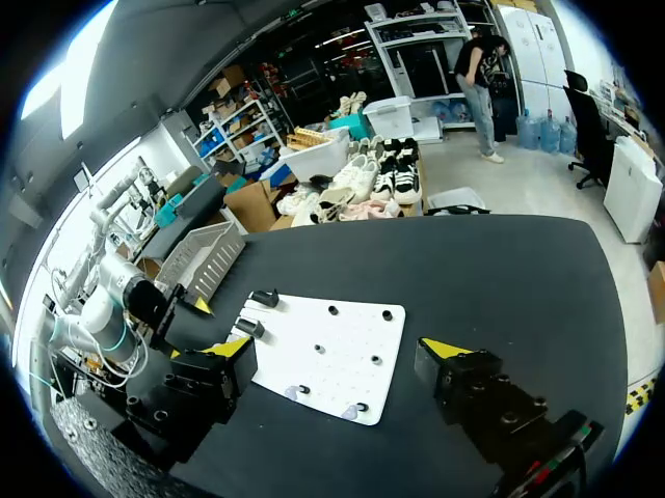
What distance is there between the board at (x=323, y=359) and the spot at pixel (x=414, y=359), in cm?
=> About 11.7 cm, straight-line.
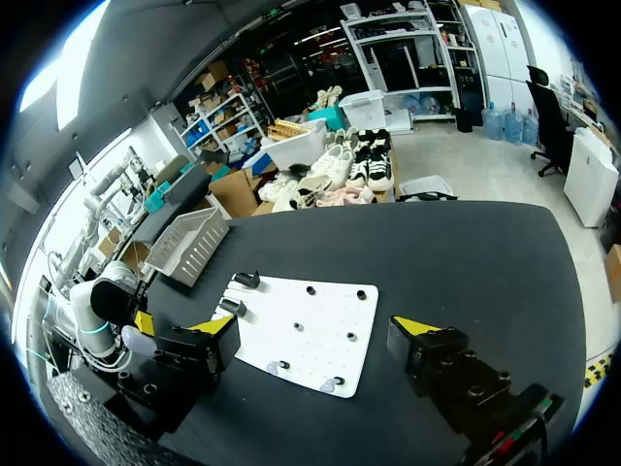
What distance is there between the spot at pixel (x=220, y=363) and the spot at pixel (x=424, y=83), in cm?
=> About 314.0 cm, straight-line.
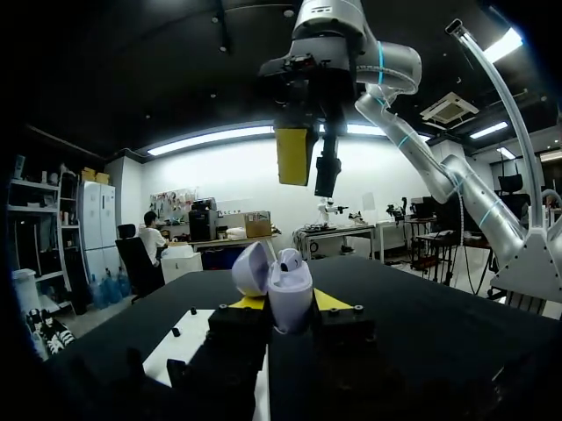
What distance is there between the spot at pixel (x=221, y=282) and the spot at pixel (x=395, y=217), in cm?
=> About 289.8 cm, straight-line.
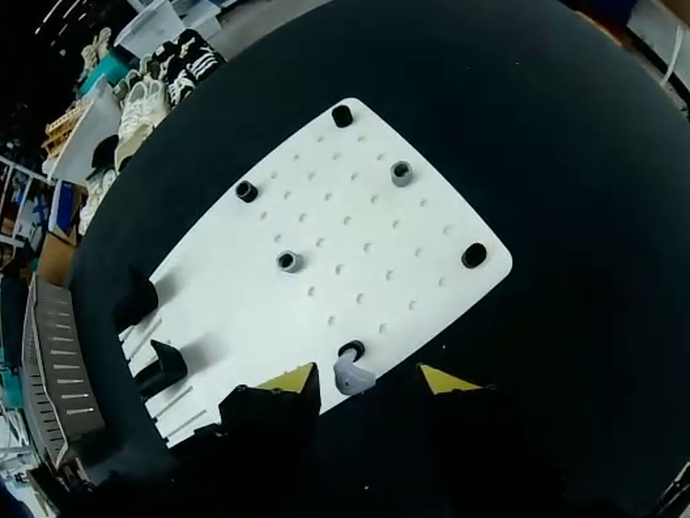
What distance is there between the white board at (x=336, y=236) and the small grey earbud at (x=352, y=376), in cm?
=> About 7.9 cm, straight-line.
